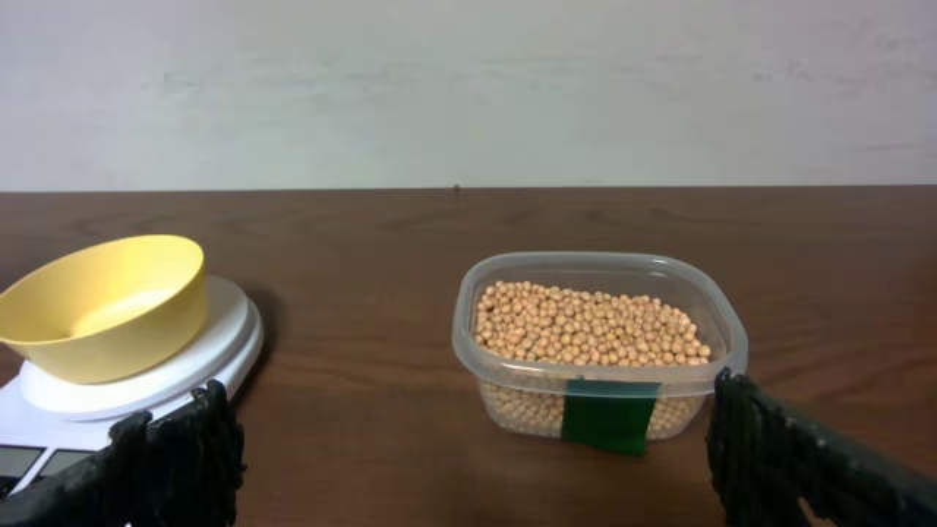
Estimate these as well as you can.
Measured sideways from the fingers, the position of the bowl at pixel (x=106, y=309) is 10 in to the left.
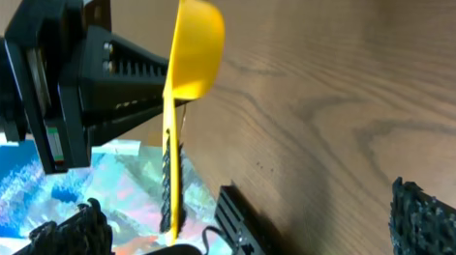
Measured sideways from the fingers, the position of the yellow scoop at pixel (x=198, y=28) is 1 in to the left.
